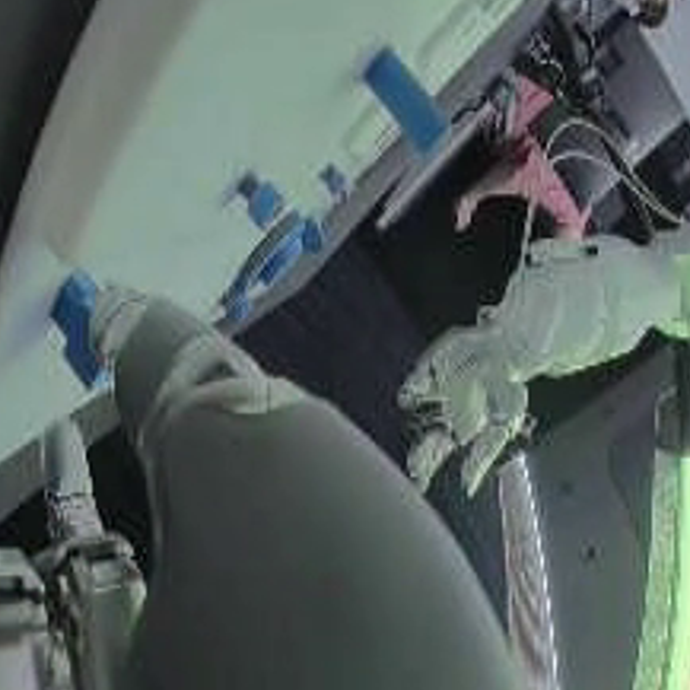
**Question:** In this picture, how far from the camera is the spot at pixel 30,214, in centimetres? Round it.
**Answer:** 8 cm.

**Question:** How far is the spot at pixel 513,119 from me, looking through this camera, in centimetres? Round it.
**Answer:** 148 cm.

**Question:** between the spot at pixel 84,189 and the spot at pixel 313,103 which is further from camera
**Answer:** The spot at pixel 313,103.

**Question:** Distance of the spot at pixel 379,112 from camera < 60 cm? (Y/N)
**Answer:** Y.

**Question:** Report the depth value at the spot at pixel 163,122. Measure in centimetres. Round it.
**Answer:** 9 cm.

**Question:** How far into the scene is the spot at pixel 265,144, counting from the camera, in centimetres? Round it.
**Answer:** 15 cm.

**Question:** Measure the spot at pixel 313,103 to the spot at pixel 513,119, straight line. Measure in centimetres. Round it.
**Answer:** 156 cm.

